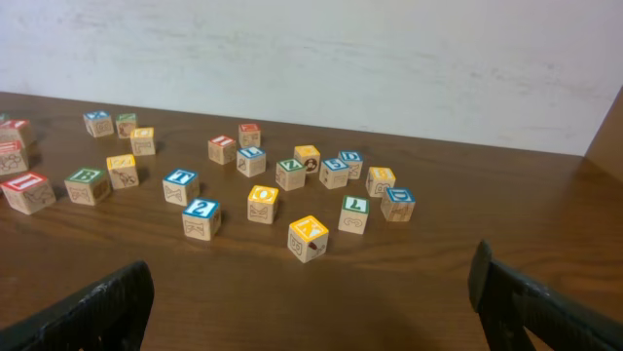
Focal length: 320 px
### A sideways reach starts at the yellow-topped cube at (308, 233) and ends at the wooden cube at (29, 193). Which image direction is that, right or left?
left

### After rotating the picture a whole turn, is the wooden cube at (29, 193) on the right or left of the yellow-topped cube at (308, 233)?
left

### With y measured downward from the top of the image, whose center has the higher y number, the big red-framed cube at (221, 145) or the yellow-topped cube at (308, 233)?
the yellow-topped cube

